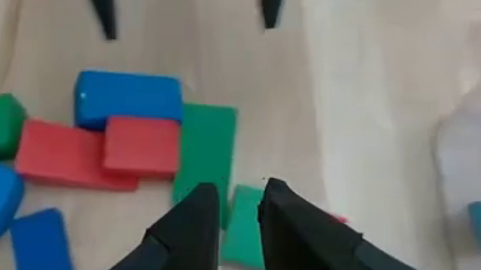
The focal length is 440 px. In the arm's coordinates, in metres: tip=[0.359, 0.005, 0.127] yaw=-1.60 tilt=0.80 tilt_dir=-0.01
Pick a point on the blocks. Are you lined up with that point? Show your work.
Blocks: pixel (72, 153)
Going straight down, the gripper lands at: (227, 261)
Gap right in the picture: about -0.082 m
Gap up in the picture: about 0.055 m
Picture right, in the arm's axes = (cos(yaw), sin(yaw)) = (cos(-1.60), sin(-1.60)) = (-0.029, -1.000)
Picture up, in the arm's axes = (-sin(yaw), cos(yaw)) = (1.000, -0.029)
Move = gap right * picture right + gap up * picture up = -0.082 * (-0.029, -1.000) + 0.055 * (1.000, -0.029) = (0.057, 0.080) m
New position = tip + move = (0.359, 0.005) + (0.057, 0.080) = (0.416, 0.085) m
Distance to move = sqrt(0.057^2 + 0.080^2) = 0.098 m
Lined up (within 0.02 m)? 0.098 >= 0.02, so no
